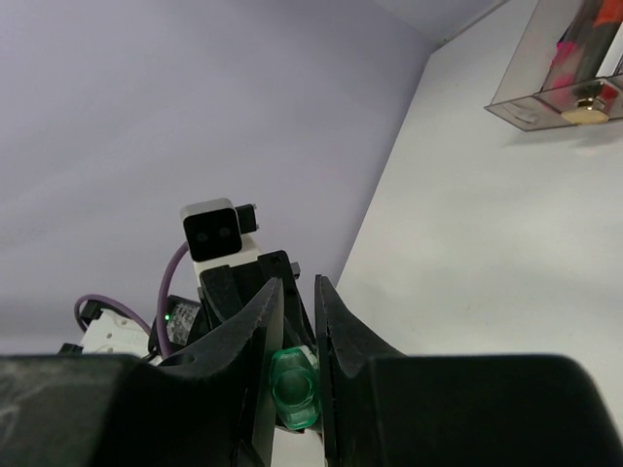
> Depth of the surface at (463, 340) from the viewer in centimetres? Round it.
It's roughly 43 centimetres from the lens.
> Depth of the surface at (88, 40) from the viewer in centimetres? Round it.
It's roughly 71 centimetres from the lens.
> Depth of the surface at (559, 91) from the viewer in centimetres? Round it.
It's roughly 36 centimetres from the lens.
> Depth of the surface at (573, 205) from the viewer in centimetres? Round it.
It's roughly 37 centimetres from the lens.
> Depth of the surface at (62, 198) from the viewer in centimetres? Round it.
It's roughly 73 centimetres from the lens.
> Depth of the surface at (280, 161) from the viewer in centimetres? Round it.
It's roughly 83 centimetres from the lens.
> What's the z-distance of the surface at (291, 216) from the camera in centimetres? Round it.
Somewhere near 84 centimetres.
